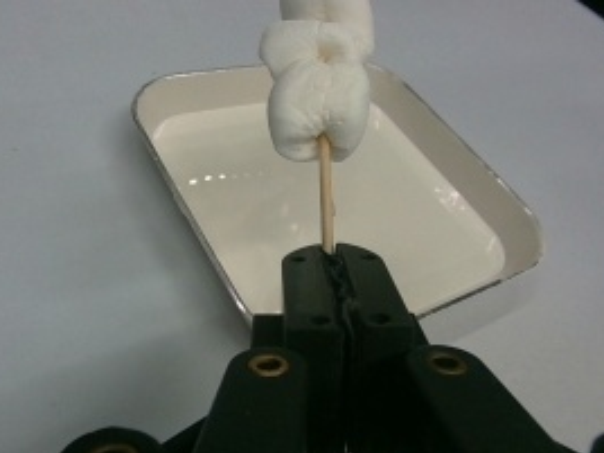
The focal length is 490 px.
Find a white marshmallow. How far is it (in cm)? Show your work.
Position in the image: (309, 50)
Endpoints: (272, 95), (368, 83)
Apparent size = √((368 - 272)² + (95 - 83)²) = 97 px
Actual size ≈ 2.0 cm
Depth = focal length × actual size / apparent size = 490 × 2.0 / 97 = 10.1 cm
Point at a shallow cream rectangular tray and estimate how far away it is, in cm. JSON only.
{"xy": [429, 208], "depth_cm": 23.7}
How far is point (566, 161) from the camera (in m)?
0.29
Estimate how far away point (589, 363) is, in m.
0.20
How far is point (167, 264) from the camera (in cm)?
18.5
